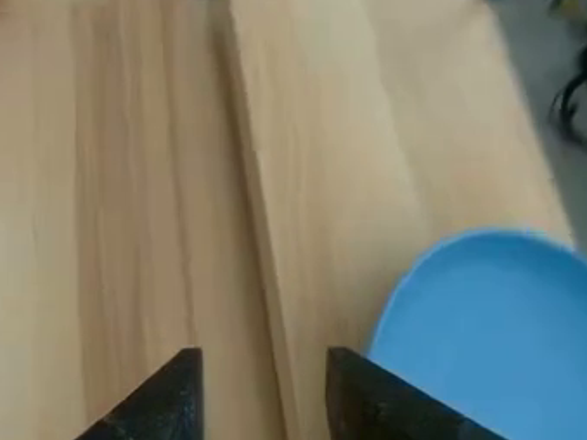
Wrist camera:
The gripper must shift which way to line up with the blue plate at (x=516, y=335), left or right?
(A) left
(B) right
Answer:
(B) right
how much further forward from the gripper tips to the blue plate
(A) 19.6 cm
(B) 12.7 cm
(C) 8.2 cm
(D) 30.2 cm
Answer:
(B) 12.7 cm
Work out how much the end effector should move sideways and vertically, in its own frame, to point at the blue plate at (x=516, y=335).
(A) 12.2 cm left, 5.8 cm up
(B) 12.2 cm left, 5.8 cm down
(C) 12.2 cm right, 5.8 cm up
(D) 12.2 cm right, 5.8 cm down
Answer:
(D) 12.2 cm right, 5.8 cm down
